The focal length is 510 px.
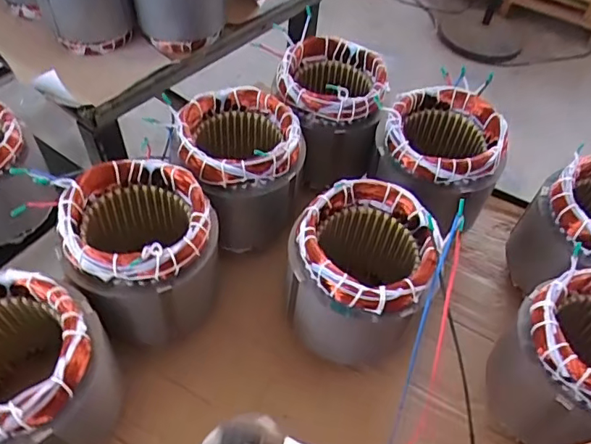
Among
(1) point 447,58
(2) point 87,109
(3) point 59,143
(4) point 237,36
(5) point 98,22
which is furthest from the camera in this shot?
(1) point 447,58

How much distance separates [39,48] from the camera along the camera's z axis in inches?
32.03

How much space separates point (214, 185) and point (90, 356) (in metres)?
0.209

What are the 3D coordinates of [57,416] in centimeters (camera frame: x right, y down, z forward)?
(-18.6, 15.1, 39.6)

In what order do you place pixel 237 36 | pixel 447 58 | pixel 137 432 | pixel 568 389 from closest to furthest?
pixel 568 389, pixel 137 432, pixel 237 36, pixel 447 58

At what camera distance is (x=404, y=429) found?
528 mm

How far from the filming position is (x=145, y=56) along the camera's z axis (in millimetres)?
865

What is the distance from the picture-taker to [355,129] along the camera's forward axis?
1.993ft

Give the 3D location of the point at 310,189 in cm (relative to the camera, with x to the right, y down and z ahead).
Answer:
(2.1, -4.5, 70.9)

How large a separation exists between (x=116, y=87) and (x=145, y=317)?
0.525m

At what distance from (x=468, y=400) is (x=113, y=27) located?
755 mm

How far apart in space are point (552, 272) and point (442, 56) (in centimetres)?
201.4

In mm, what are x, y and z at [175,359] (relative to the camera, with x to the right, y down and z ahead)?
(-134, 153, 565)

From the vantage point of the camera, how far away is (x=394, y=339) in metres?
0.561

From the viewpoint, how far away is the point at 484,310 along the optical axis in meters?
0.625

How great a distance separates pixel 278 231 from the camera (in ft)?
2.308

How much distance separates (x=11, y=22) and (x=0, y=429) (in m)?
0.756

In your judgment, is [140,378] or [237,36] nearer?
[140,378]

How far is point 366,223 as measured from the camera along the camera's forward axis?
55.4 cm

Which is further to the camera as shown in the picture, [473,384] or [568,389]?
[473,384]

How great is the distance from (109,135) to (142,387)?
1.375ft

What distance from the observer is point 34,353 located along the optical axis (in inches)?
20.71

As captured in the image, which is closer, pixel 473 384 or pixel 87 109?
pixel 473 384
